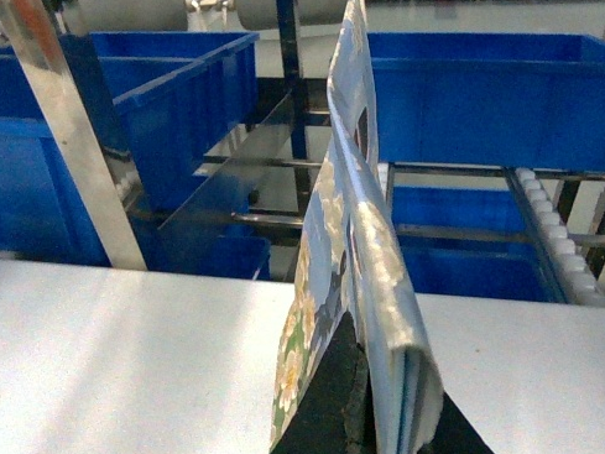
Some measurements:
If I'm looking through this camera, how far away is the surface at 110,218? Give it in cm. The depth is 44.9 cm.
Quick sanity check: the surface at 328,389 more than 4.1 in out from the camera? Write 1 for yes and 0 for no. 0
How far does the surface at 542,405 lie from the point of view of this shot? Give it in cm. Somewhere near 34.5 cm.
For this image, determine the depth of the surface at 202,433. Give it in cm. Looks like 35.5 cm.
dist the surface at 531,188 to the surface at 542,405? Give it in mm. I'd say 458 mm.
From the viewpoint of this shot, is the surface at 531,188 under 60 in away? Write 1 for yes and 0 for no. 1
